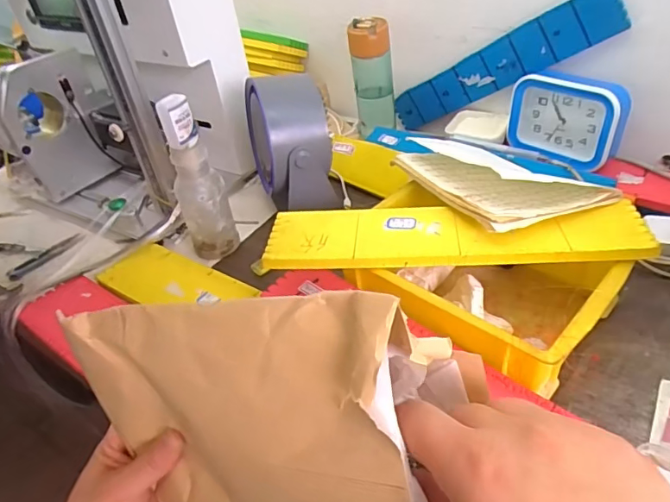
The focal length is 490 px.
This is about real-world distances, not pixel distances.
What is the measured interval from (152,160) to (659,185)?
2.041 feet

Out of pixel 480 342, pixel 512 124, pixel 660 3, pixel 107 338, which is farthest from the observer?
pixel 512 124

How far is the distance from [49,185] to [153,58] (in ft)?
0.82

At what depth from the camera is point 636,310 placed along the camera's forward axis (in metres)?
0.46

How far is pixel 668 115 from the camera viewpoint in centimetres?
56.8

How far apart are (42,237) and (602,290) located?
2.451 ft

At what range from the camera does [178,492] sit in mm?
318

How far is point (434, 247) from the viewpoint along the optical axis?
1.468 ft

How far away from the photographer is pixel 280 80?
56.4cm

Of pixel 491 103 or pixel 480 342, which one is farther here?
pixel 491 103

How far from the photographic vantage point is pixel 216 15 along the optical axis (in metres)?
0.61

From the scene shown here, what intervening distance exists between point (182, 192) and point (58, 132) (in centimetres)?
25.9

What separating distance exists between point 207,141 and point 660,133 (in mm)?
592

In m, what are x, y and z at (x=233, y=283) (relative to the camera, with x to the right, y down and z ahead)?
(-0.115, 0.037, 0.560)

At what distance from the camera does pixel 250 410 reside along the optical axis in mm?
233

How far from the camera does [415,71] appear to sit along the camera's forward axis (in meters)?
0.76

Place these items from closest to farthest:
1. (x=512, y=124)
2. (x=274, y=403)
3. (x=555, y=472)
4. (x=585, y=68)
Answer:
(x=555, y=472)
(x=274, y=403)
(x=585, y=68)
(x=512, y=124)

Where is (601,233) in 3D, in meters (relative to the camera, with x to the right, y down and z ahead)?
(0.239, -0.016, 0.429)

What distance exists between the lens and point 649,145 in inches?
23.12

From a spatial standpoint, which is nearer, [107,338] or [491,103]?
[107,338]

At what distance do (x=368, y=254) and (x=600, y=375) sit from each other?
228 mm

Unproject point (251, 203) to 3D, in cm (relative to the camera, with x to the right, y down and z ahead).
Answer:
(-11.9, -6.9, 70.4)
